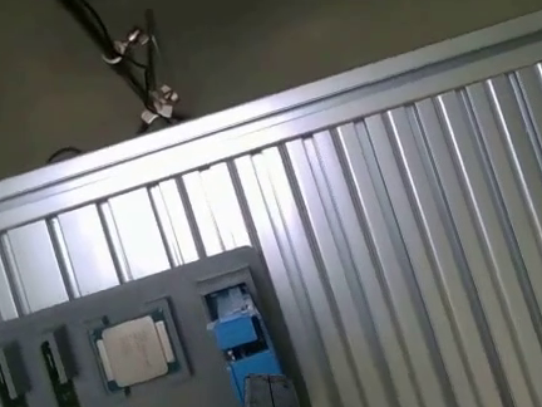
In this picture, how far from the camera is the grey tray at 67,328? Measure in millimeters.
Depth: 338 millimeters.

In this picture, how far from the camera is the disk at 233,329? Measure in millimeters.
Depth: 199 millimeters.

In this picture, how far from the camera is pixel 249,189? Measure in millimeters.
Depth: 363 millimeters.

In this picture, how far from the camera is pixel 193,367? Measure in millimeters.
Depth: 345 millimeters.

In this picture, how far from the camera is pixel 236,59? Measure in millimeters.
Depth: 1183 millimeters.

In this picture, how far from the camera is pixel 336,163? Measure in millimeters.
Depth: 368 millimeters.

